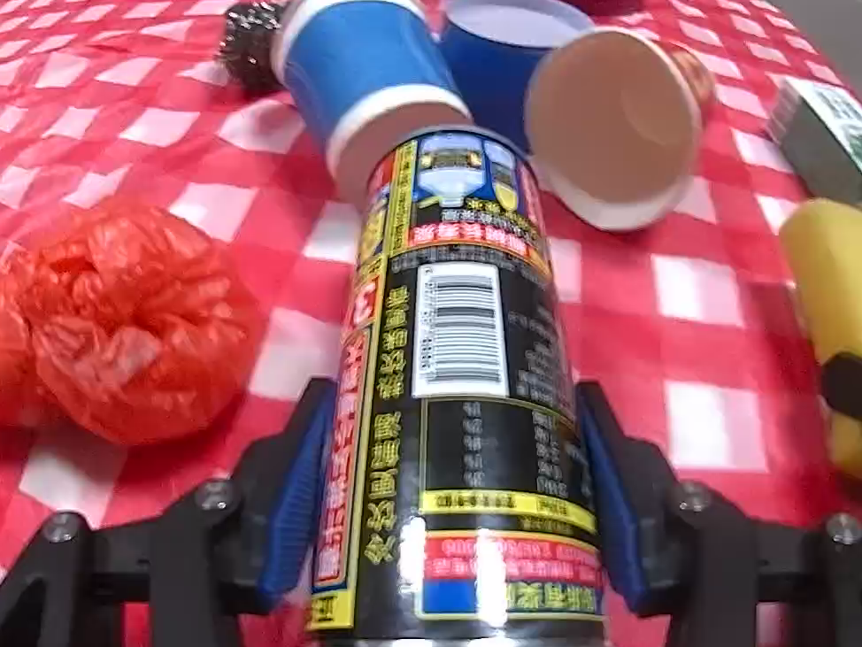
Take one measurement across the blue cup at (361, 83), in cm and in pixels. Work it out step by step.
Real span ≈ 5.5 cm
Opposite edges: (302, 115), (435, 44)
Span in the image = √((435 − 302)² + (115 − 44)²) = 151 px
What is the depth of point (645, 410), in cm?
15.3
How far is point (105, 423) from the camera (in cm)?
10.9
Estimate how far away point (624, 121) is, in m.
0.179
